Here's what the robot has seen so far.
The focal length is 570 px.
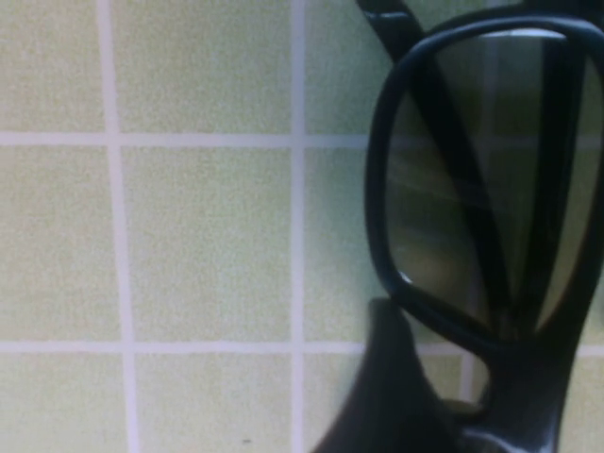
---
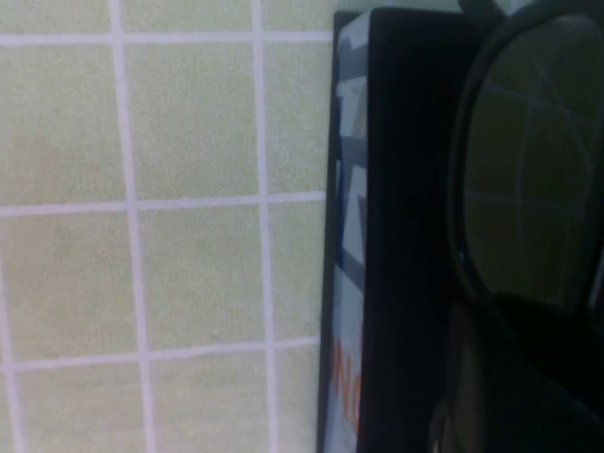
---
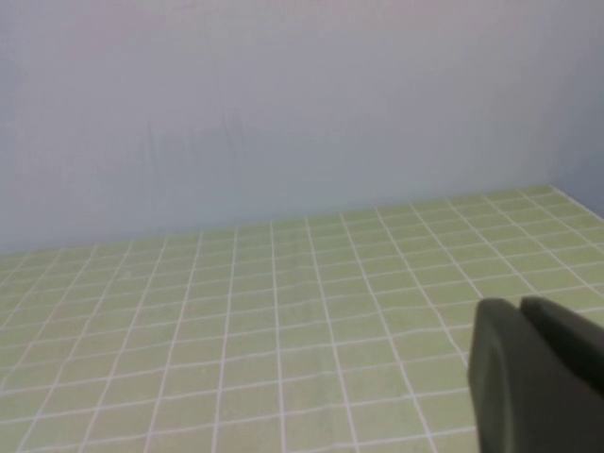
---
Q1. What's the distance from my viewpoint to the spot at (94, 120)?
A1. roughly 28.8 inches

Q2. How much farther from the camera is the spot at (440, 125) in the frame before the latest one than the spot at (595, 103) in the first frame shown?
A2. 1.0 inches

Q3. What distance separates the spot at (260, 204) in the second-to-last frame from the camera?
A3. roughly 6.9 inches

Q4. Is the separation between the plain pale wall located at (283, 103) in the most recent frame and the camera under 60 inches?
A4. yes

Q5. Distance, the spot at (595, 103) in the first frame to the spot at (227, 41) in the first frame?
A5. roughly 3.1 inches

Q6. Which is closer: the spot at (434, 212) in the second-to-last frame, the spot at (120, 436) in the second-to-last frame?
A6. the spot at (434, 212) in the second-to-last frame

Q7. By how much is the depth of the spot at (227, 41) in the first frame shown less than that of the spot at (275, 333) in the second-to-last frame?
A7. 2.5 inches

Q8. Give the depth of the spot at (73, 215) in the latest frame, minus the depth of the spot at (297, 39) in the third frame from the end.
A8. 26.0 inches

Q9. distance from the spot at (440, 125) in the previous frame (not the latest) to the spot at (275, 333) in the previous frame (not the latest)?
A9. roughly 3.2 inches

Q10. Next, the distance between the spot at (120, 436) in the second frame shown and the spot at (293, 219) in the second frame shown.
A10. roughly 3.5 inches

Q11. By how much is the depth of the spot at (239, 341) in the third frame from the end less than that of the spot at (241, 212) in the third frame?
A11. 26.5 inches

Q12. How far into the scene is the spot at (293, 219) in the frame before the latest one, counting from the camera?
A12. roughly 7.0 inches

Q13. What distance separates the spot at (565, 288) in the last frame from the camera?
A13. roughly 23.3 inches

